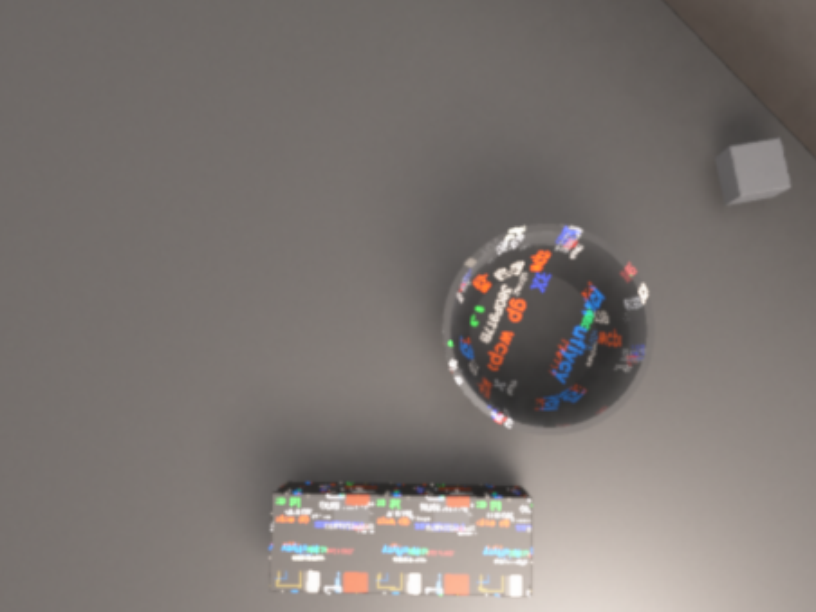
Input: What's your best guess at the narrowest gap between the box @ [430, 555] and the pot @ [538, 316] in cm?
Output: 4.2 cm
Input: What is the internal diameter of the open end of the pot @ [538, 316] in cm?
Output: 12.3 cm
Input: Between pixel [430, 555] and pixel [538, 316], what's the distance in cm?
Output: 18.7 cm
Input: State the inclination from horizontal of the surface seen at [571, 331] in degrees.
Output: 0°
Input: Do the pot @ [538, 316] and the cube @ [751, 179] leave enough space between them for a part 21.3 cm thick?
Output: nope
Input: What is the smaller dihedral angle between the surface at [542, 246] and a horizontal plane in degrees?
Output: 82°
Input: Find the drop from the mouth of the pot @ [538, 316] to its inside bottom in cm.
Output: 8.9 cm
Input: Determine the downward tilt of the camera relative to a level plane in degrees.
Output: 85°
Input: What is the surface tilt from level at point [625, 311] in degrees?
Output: 82°
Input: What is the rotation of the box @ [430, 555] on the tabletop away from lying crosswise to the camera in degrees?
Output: 1°
